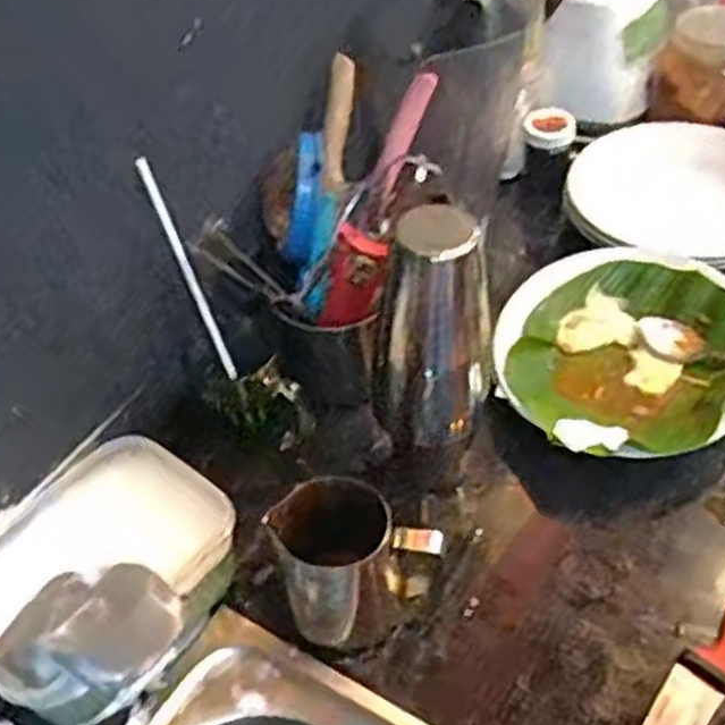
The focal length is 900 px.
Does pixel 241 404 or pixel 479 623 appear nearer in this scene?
pixel 479 623

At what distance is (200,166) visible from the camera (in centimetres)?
75.4

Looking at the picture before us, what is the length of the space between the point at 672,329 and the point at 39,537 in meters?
0.56

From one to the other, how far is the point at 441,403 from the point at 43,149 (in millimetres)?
340

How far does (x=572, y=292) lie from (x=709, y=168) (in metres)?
0.24

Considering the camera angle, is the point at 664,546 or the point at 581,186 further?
the point at 581,186

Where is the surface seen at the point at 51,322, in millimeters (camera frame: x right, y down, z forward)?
(-240, -29, 699)

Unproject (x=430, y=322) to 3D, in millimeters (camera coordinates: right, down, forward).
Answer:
(47, -26, 629)

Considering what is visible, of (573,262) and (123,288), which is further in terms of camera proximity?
(573,262)

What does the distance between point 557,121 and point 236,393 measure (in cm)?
47.9

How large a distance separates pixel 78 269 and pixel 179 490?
185 mm

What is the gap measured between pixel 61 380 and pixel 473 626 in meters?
0.37

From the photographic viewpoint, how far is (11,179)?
65.4 cm

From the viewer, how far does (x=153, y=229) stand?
689 mm

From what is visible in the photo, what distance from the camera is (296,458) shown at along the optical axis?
30.66 inches

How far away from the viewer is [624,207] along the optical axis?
3.283 ft

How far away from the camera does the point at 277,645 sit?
660mm

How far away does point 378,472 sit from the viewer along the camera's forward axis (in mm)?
765

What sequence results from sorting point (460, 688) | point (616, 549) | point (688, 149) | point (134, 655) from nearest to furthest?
point (134, 655) → point (460, 688) → point (616, 549) → point (688, 149)

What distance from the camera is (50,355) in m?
0.71

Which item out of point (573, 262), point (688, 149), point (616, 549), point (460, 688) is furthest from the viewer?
point (688, 149)

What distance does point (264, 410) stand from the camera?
762 mm

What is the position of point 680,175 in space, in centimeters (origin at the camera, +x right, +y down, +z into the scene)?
(33.2, -19.4, 95.5)
